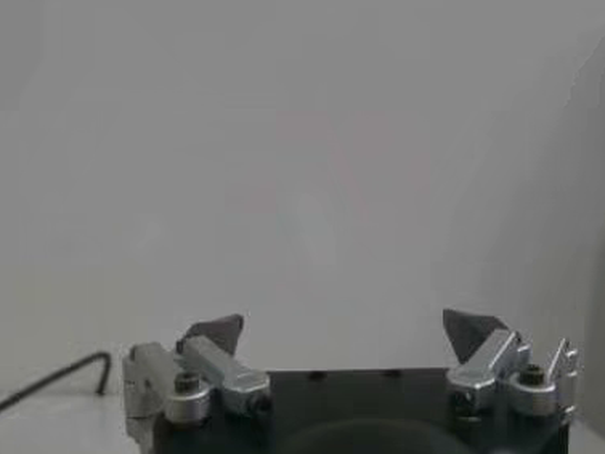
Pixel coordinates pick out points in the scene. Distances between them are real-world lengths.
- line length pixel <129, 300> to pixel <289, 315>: 6.7 in.
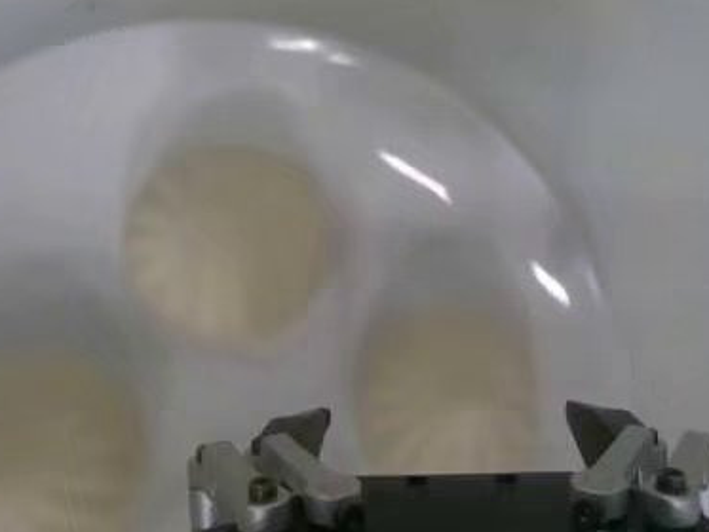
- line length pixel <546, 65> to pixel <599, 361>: 6.0 in.
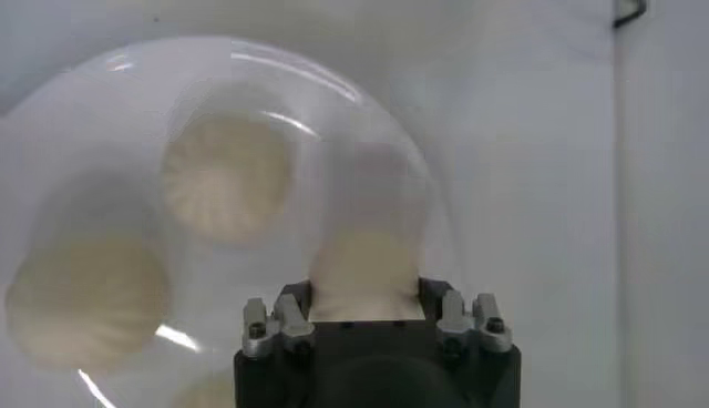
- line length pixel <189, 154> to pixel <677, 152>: 14.7 in.
